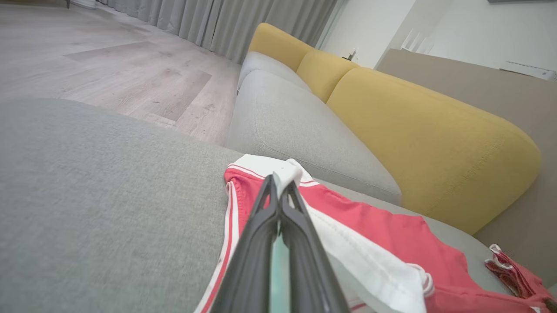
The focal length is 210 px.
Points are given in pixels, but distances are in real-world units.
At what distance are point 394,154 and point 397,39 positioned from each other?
128.2cm

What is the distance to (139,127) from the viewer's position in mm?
312

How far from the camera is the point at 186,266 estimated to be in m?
0.165

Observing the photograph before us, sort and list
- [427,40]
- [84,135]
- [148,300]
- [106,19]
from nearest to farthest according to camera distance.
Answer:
[148,300] < [84,135] < [427,40] < [106,19]

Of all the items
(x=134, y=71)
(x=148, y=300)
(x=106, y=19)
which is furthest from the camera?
(x=106, y=19)

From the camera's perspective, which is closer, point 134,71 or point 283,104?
point 283,104

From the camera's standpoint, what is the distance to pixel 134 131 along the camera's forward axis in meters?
0.294

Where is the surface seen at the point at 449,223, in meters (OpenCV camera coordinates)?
(0.563, 0.192, 0.680)

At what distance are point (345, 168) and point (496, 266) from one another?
14.73 inches

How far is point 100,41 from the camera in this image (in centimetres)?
153.9

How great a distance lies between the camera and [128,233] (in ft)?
0.549

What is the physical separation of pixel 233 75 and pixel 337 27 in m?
1.524

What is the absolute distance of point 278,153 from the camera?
532mm

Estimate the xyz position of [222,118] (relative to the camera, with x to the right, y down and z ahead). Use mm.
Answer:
(-362, -307, 1382)

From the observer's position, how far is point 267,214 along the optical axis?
3.16 inches

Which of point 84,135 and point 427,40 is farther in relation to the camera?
point 427,40

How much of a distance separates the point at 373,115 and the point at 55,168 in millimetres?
1126

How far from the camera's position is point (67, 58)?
1126 mm

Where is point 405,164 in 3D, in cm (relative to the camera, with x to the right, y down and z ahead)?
(47.5, -0.4, 78.3)

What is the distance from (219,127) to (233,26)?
8.458ft

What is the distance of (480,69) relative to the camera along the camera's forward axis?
93.4 cm

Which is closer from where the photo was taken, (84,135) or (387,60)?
(84,135)

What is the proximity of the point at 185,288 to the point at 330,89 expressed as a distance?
1676 mm
